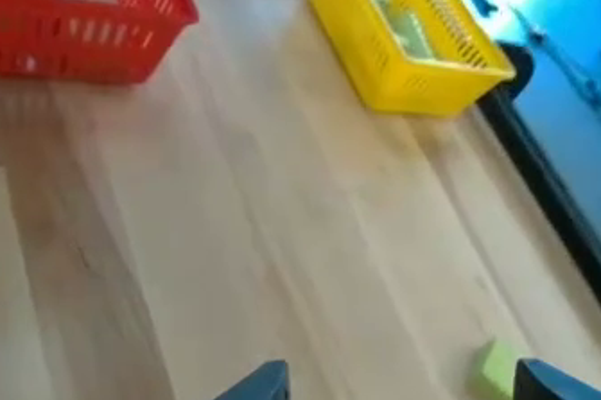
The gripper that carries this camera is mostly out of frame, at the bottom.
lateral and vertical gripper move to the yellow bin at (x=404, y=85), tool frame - 24 mm right and 44 mm up.
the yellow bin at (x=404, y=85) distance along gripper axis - 322 mm.
